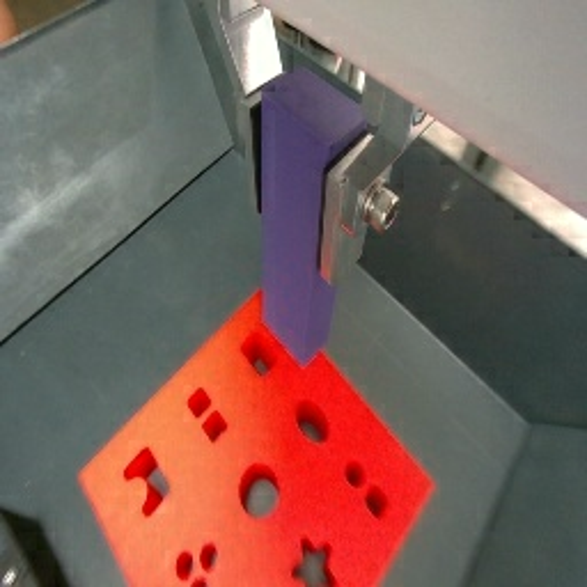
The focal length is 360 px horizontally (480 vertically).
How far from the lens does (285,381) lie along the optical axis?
363mm

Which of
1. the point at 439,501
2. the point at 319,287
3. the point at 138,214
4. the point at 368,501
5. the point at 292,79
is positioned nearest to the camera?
the point at 292,79

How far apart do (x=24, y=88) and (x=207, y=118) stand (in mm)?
231

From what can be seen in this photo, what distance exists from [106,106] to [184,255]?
0.595 ft

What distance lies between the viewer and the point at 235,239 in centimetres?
50.0

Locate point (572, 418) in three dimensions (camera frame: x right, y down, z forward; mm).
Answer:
(291, 96, 362)

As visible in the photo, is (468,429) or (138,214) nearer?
(468,429)

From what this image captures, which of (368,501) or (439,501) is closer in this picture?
(368,501)

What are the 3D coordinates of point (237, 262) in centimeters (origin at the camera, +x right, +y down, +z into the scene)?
(-6.7, -3.1, 48.4)

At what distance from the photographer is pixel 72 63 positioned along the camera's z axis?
45.3cm

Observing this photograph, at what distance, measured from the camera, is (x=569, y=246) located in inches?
12.19

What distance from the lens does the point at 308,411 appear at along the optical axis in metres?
0.370

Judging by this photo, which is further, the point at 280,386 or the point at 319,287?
the point at 280,386

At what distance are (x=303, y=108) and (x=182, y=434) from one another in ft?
0.908

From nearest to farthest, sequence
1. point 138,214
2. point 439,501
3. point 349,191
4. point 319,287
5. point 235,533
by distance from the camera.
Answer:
point 349,191 → point 319,287 → point 235,533 → point 439,501 → point 138,214

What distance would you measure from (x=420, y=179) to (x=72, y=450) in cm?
42.9

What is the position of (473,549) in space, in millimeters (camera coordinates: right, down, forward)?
(183, 189, 348)

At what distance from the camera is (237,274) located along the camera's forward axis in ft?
1.564

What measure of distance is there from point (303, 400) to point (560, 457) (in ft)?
0.857

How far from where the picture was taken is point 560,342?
1.127 ft

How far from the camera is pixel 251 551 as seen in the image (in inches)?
11.82

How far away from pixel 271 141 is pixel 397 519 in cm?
27.7

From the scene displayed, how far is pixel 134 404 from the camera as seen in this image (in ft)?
1.316
